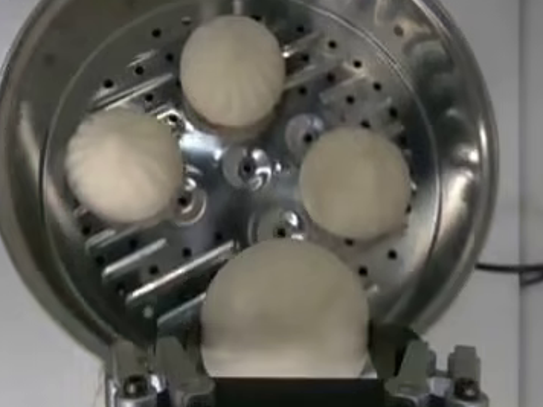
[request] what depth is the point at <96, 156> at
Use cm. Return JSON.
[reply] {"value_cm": 30.3}
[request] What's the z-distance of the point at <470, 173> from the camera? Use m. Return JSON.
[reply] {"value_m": 0.311}
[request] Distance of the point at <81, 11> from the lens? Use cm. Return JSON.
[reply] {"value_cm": 32.3}
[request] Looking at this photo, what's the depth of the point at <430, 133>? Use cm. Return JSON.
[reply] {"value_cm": 36.7}
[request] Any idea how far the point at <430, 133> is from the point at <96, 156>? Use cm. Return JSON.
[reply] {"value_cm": 23.3}
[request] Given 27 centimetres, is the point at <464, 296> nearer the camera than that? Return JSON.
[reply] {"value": false}
